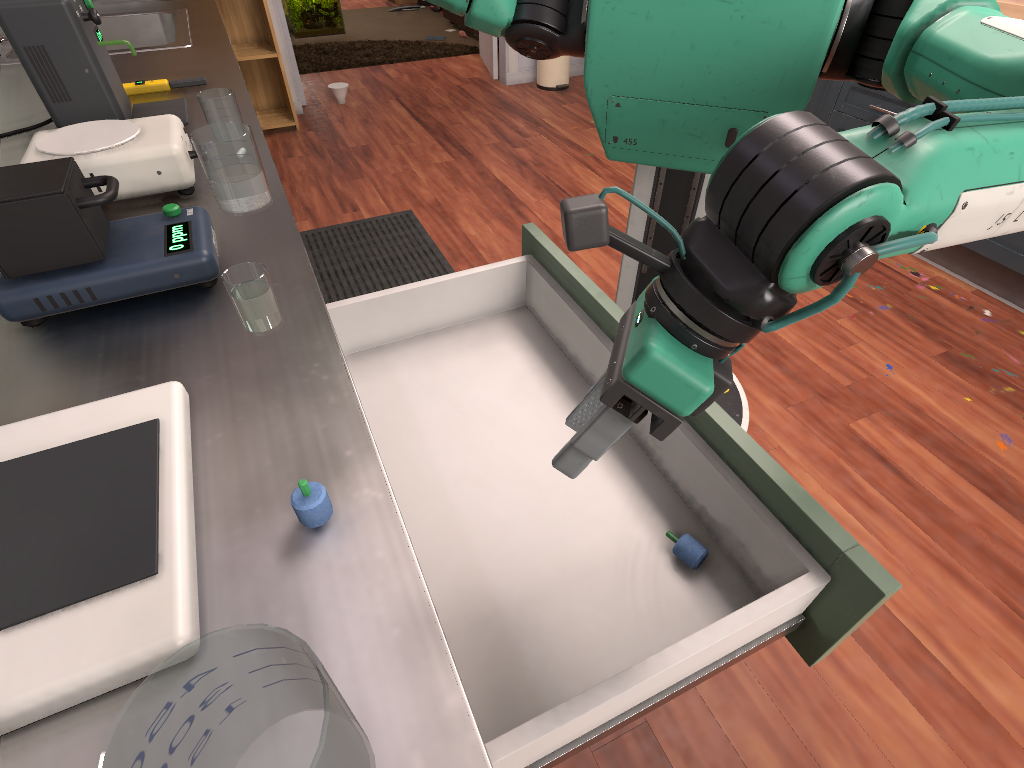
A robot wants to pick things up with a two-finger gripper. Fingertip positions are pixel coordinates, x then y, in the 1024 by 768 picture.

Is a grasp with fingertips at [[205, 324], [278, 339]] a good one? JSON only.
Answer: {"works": false, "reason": "slips"}

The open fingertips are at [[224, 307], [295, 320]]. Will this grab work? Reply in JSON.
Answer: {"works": true}

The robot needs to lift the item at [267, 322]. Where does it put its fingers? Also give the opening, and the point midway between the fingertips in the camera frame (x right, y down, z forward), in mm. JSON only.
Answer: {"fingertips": [[229, 322], [290, 305]], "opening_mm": 59, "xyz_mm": [-250, -70, 540]}

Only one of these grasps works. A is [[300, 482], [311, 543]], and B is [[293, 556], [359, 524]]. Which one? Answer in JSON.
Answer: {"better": "A", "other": "misses"}

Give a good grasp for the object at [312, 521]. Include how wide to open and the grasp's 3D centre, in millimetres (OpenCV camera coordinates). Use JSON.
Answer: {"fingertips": [[281, 525], [344, 494]], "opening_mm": 45, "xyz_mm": [-139, 88, 382]}

